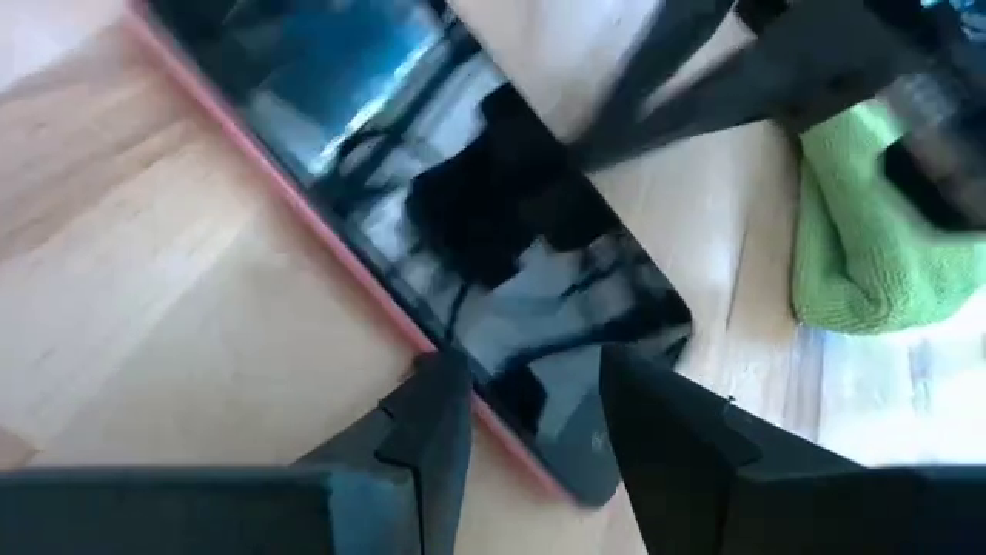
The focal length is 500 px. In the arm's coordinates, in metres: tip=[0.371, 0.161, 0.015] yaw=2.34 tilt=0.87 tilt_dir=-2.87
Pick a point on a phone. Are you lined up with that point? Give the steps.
Phone: pixel (447, 245)
Where the gripper would land if lowered vertically: (524, 376)
Gap right in the picture ≈ -0.021 m
Gap up in the picture ≈ 0.027 m
Picture right, in the arm's axes = (cos(yaw), sin(yaw)) = (cos(2.34), sin(2.34)) = (-0.696, 0.718)
Picture up, in the arm's axes = (-sin(yaw), cos(yaw)) = (-0.718, -0.696)
Move = gap right × picture right + gap up × picture up = -0.021 × (-0.696, 0.718) + 0.027 × (-0.718, -0.696) = (-0.005, -0.034) m
Target = tip + move = (0.371, 0.161) + (-0.005, -0.034) = (0.366, 0.127) m
Distance to move = √((-0.005)² + (-0.034)²) = 0.034 m
Lined up (within 0.02 m)? 0.034 ≥ 0.02, so no
